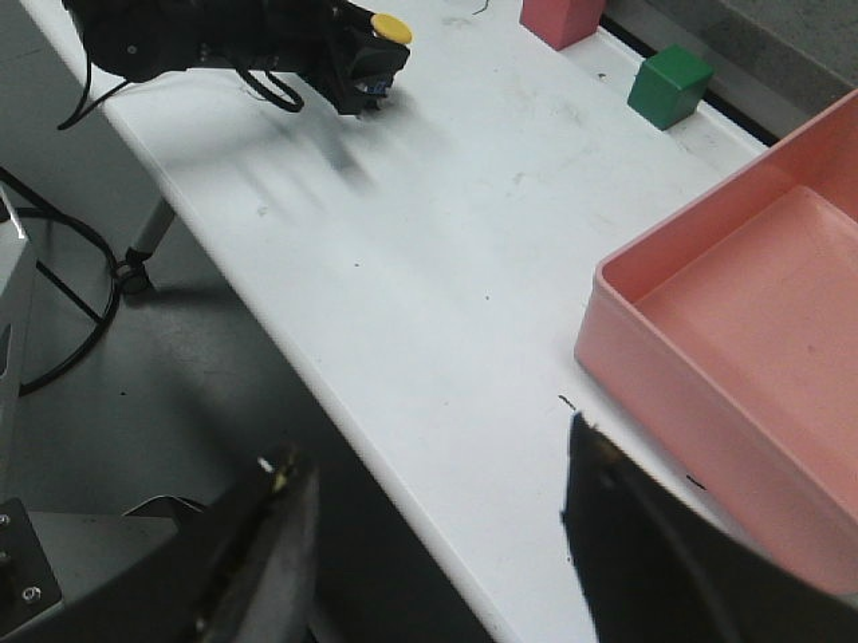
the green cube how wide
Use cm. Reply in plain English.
6.2 cm
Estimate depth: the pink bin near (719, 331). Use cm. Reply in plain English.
Roughly 50.0 cm.
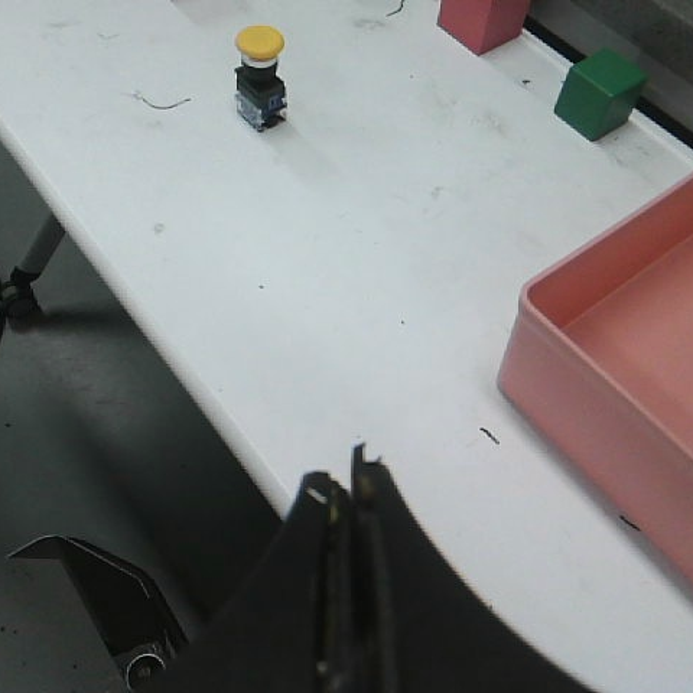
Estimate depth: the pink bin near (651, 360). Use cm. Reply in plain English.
Roughly 49.6 cm.
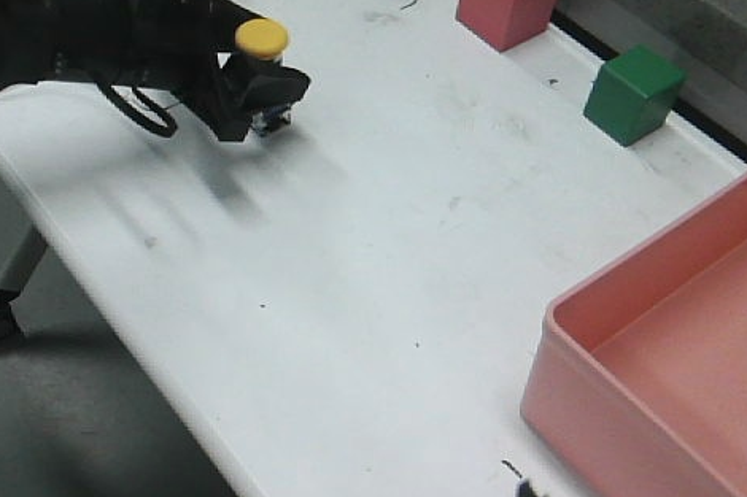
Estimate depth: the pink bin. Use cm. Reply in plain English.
Roughly 50.0 cm.
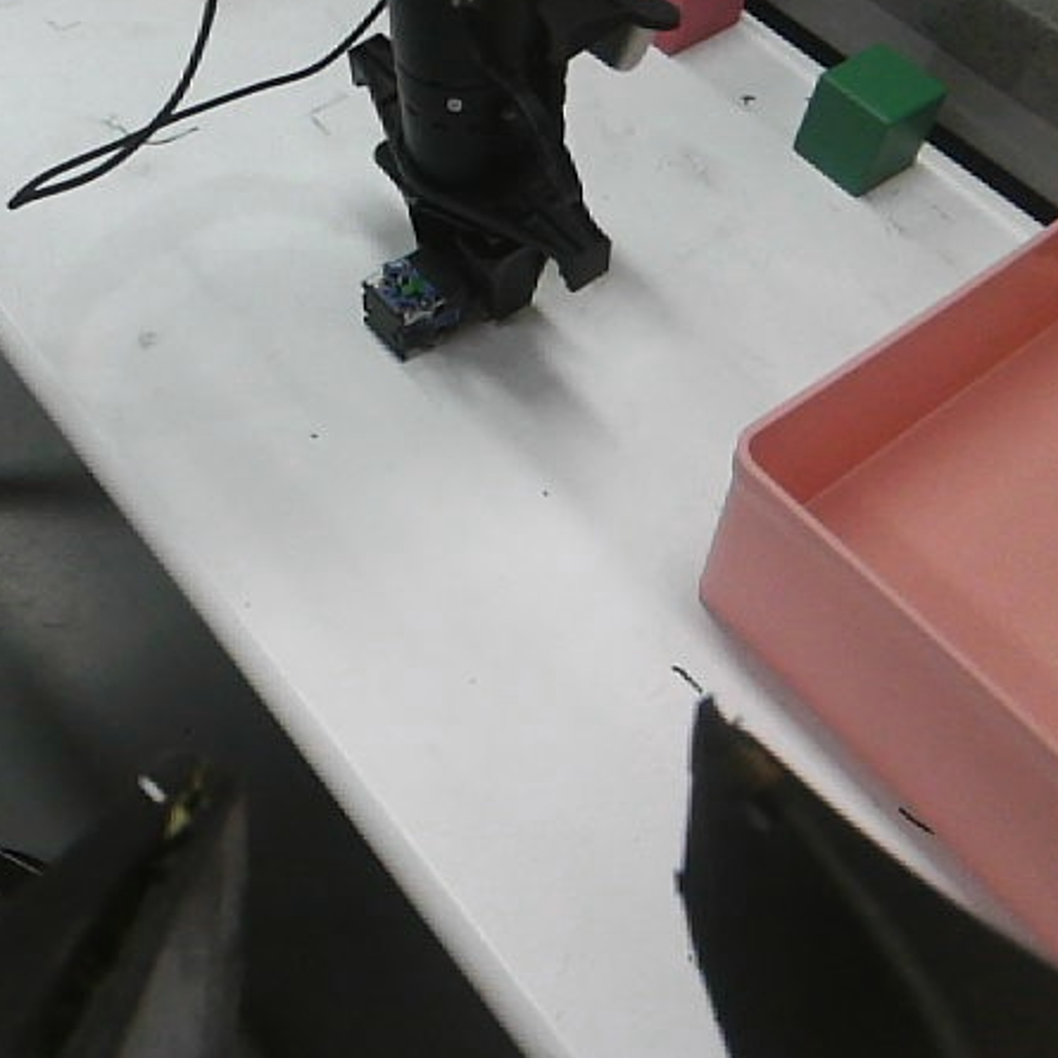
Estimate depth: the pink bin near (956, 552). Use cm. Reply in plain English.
Roughly 50.0 cm.
